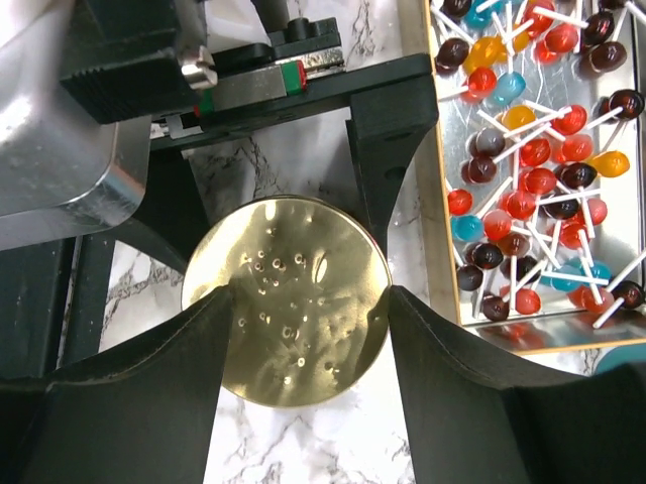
Is the spot at (449, 162) more distant from the camera than 51 cm?
(A) Yes (B) No
B
How far apart, point to point, are the spot at (437, 201) and the spot at (481, 392)?
(A) 12.5 cm (B) 8.2 cm
A
If you stretched a string from the spot at (554, 248) straight to the spot at (494, 183), how long would it be?
(A) 4.6 cm (B) 7.7 cm
A
